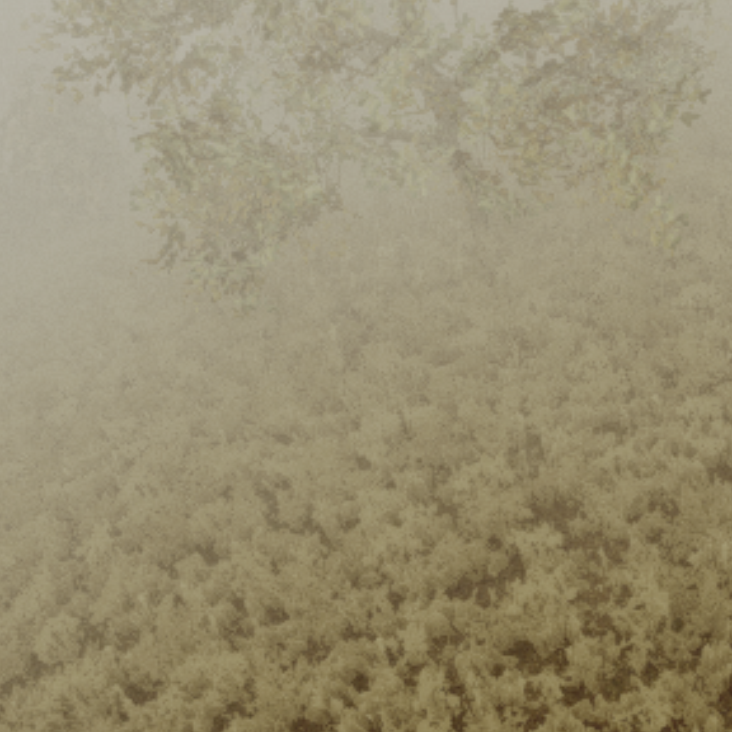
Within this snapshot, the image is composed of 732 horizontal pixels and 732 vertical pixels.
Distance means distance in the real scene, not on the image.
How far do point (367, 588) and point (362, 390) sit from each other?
354 centimetres

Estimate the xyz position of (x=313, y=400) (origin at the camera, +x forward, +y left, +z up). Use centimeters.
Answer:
(1162, 68, -51)

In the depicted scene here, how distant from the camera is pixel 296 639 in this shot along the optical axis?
27.6 feet

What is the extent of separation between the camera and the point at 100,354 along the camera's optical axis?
15493 millimetres

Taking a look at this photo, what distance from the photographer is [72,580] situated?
10.7 m

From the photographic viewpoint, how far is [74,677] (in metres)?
8.35

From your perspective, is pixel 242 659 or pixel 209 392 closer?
pixel 242 659

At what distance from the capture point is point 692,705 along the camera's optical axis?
611 cm

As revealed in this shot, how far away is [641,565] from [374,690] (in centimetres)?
268

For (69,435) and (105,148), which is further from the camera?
(105,148)

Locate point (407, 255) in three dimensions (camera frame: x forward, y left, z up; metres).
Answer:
(15.22, -0.84, 2.03)

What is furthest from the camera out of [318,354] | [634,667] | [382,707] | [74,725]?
[318,354]

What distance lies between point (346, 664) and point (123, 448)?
5.83 meters

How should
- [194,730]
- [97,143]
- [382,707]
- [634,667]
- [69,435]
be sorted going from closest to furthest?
1. [634,667]
2. [382,707]
3. [194,730]
4. [69,435]
5. [97,143]

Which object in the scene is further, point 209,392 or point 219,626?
point 209,392

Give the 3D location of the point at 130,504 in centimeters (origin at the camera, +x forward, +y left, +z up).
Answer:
(1121, 309, -188)

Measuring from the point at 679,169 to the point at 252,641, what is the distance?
1032cm

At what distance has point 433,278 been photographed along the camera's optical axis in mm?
13853

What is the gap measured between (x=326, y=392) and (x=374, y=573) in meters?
3.86

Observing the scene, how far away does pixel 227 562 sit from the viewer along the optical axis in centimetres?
996

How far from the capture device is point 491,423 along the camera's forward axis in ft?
32.3

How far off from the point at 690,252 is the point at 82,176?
17.7 metres

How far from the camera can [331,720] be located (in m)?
7.59
